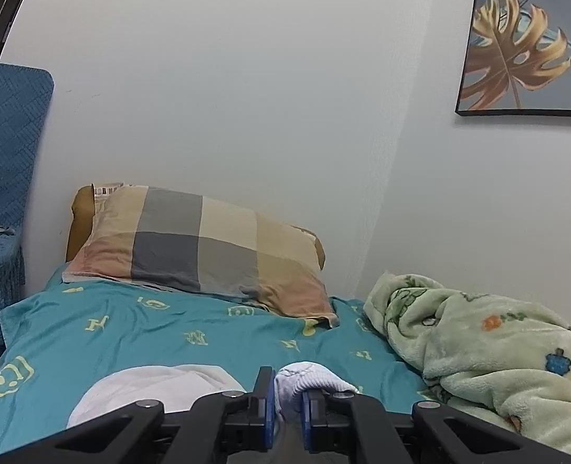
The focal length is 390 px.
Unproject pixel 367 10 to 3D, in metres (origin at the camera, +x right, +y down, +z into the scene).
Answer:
(0.331, -0.933, 1.424)

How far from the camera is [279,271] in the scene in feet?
3.60

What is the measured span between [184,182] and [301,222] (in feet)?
1.50

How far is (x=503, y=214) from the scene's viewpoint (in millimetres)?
1054

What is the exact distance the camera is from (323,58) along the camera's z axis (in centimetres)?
139.4

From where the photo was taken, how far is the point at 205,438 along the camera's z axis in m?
0.07

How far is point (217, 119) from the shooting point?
4.232ft

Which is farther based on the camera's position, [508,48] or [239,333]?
[508,48]

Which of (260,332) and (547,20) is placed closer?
(260,332)

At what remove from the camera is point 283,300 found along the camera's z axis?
1.02 metres

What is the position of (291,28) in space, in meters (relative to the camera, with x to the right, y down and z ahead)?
(0.021, -0.766, 1.325)

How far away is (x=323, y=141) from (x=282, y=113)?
0.638 feet

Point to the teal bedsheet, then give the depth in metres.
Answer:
(137, 332), 0.614 metres

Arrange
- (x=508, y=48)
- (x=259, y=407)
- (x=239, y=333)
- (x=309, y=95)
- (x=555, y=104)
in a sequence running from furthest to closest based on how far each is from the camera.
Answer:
(x=309, y=95)
(x=508, y=48)
(x=555, y=104)
(x=239, y=333)
(x=259, y=407)

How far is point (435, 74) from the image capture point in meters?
1.44

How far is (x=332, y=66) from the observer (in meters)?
1.41

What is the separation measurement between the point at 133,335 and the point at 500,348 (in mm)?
622

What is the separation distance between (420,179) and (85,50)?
4.215ft
